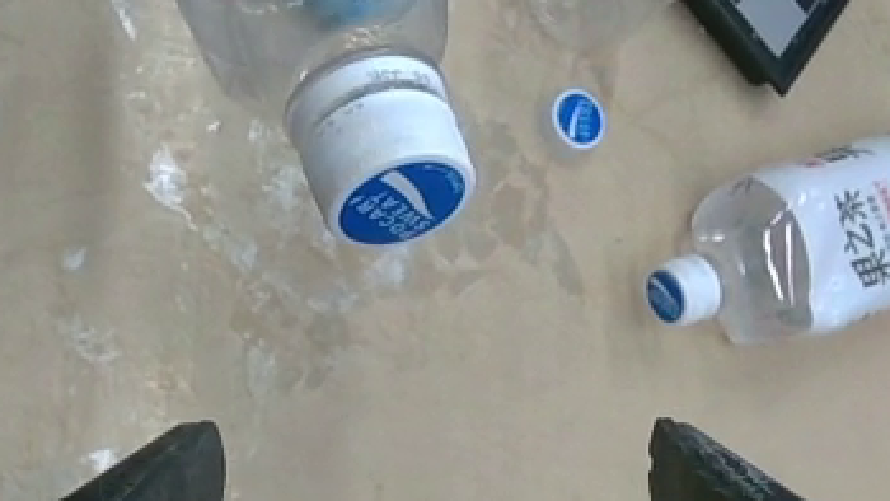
Question: With the least rotation, the arm should get the bottle @ (817, 245) off the edge of the image. Should the camera yaw right or left?
A. right
B. left
Answer: B

Question: If only the right half of the picture were kept, would the bottle @ (817, 245) be cropped out?
A. no
B. yes
Answer: A

